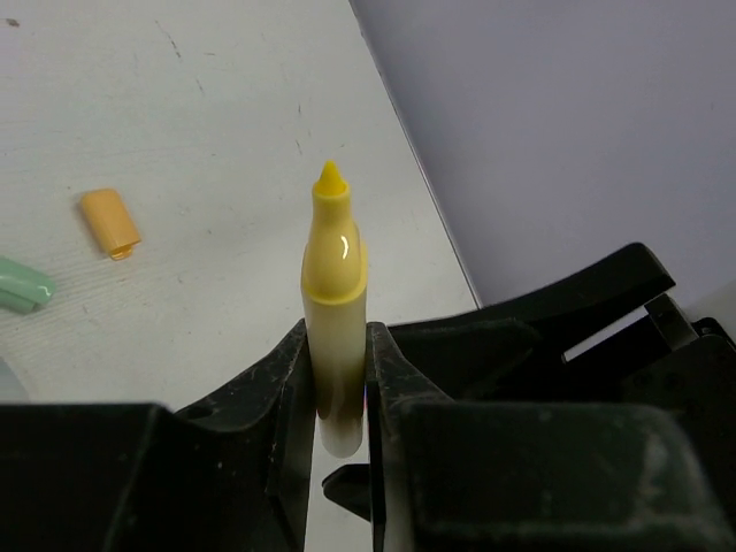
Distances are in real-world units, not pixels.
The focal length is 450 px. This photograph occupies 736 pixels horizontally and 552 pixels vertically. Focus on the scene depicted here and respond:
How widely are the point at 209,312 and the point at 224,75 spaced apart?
0.217 m

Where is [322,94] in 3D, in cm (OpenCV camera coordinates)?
(-4.0, -20.0, 48.5)

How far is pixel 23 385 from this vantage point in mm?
251

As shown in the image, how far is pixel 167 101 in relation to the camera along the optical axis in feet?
1.165

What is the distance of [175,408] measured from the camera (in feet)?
1.001

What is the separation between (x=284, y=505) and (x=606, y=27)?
0.559 meters

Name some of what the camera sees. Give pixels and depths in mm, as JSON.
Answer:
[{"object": "stationery", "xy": [334, 288], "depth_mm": 92}]

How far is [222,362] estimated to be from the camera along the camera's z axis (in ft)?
1.104

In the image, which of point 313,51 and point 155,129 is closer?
point 155,129

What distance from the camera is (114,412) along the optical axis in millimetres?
34

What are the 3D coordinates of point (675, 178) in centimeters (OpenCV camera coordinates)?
(33.4, -10.7, 47.1)

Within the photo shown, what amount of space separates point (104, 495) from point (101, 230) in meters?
0.298

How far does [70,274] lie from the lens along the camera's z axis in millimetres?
281

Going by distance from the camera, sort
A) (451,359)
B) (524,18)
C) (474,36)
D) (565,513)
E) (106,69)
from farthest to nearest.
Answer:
(474,36), (524,18), (106,69), (451,359), (565,513)

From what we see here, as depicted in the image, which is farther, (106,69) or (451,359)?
(106,69)

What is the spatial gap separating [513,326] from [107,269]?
10.22 inches

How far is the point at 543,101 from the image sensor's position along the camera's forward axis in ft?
1.711

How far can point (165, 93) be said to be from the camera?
13.99 inches
